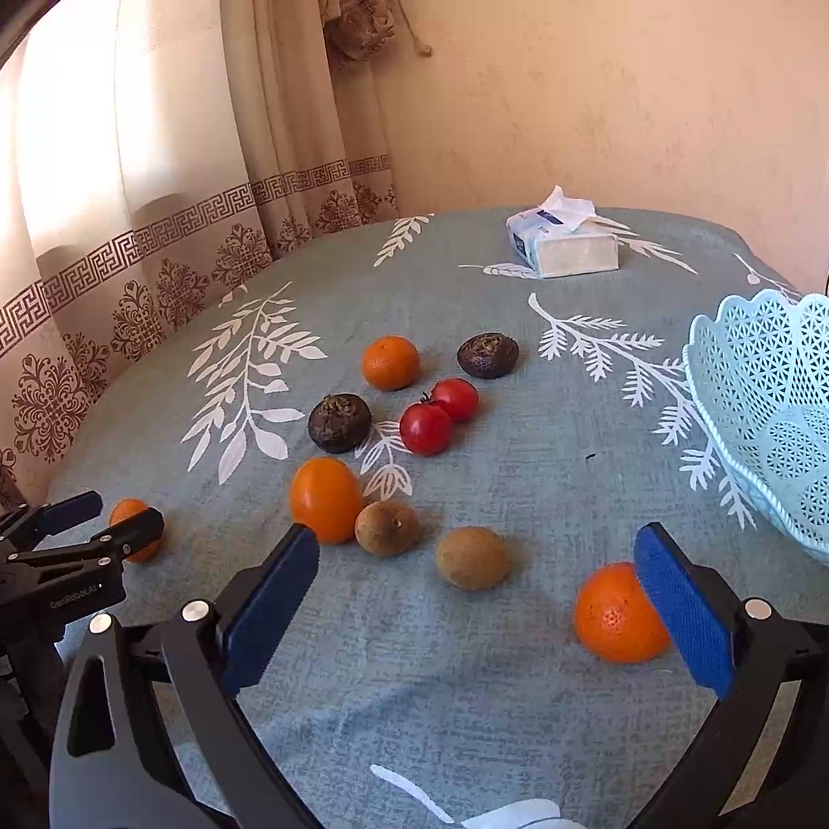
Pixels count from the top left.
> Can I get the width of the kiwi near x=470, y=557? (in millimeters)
28
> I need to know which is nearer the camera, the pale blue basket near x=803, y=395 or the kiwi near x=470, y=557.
kiwi
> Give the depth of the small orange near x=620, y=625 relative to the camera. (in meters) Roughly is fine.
0.11
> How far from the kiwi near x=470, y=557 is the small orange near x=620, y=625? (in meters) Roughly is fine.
0.06
